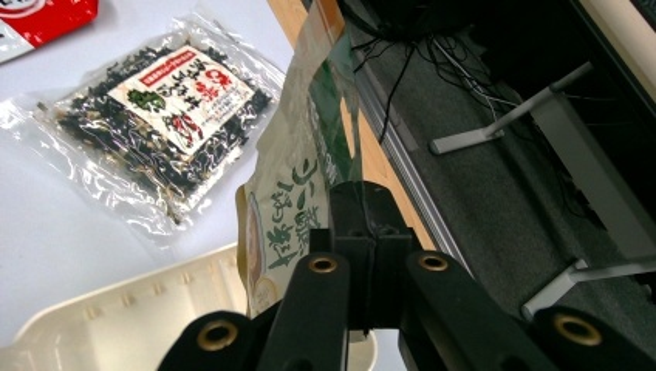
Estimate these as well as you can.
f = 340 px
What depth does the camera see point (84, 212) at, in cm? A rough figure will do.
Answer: 31 cm.
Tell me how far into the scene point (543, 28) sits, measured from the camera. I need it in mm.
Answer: 1678 mm.
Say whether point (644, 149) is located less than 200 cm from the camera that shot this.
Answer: Yes.
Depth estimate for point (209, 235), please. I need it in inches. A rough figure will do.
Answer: 14 in.
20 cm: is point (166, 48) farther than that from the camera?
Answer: Yes.
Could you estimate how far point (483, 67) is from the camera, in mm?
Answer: 1957 mm.
